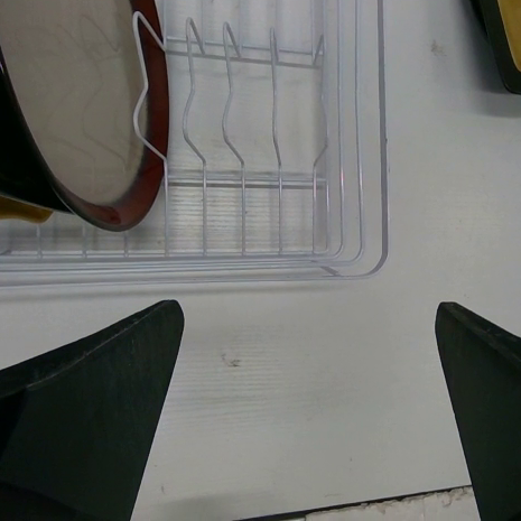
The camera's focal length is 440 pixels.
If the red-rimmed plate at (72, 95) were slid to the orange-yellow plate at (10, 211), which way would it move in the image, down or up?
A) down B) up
A) down
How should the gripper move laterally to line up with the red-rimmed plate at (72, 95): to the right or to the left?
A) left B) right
A) left
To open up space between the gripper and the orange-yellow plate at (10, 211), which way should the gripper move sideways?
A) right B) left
A) right
